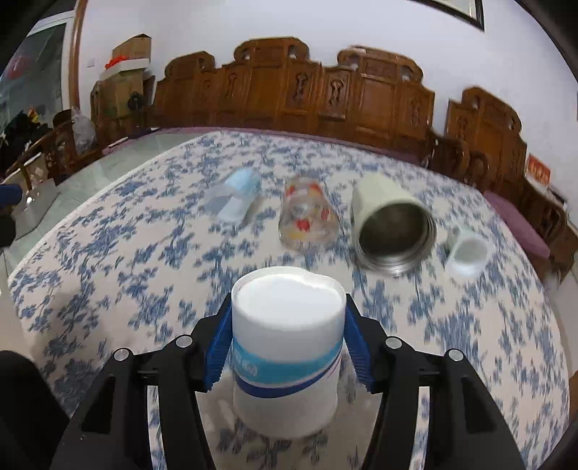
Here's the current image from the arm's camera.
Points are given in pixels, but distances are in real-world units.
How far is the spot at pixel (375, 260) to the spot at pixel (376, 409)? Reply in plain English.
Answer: approx 157 mm
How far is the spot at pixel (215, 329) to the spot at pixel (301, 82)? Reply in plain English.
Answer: approx 1449 mm
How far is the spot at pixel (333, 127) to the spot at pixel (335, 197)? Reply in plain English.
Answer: approx 1022 mm
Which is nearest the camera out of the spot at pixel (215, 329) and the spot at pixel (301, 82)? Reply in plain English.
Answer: Going with the spot at pixel (215, 329).
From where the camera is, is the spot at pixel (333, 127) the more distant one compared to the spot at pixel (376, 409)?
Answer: yes
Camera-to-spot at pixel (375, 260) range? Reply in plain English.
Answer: Close to 236 mm.
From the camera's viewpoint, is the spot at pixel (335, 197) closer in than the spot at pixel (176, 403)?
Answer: no
